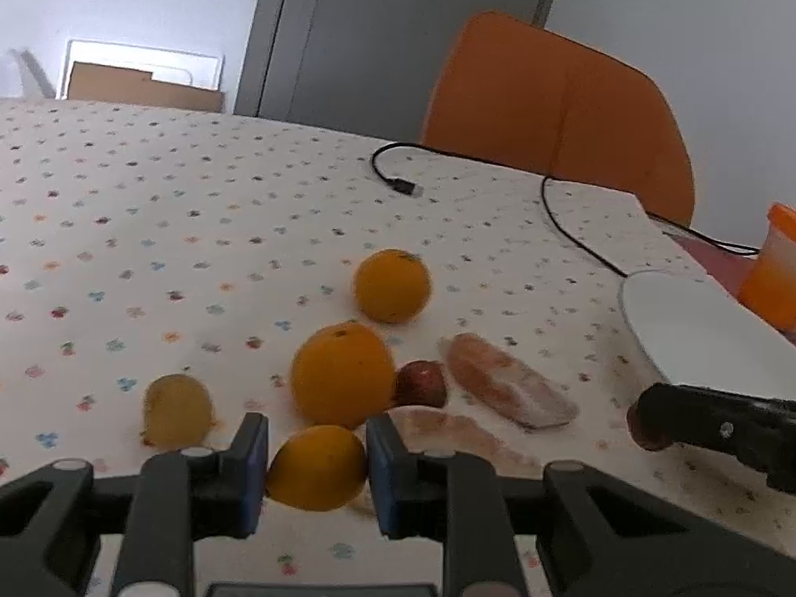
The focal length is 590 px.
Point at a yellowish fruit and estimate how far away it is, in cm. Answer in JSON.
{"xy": [342, 368], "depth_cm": 21.8}
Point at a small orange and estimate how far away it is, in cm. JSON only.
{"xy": [390, 283], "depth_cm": 28.7}
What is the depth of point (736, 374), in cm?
33.2
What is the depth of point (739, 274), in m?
0.566
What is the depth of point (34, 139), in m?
0.386
